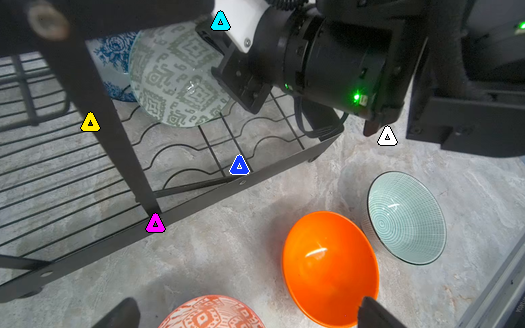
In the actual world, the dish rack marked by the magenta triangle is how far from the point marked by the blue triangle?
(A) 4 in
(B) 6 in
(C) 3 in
(B) 6 in

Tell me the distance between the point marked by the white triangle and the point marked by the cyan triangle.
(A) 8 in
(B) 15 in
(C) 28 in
(B) 15 in

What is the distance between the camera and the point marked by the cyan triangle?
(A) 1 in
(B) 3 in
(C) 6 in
(C) 6 in

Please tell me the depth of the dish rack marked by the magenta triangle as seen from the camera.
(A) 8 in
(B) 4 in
(A) 8 in

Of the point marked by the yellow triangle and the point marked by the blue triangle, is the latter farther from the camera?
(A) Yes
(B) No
(A) Yes

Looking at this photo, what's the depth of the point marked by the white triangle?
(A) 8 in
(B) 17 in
(B) 17 in

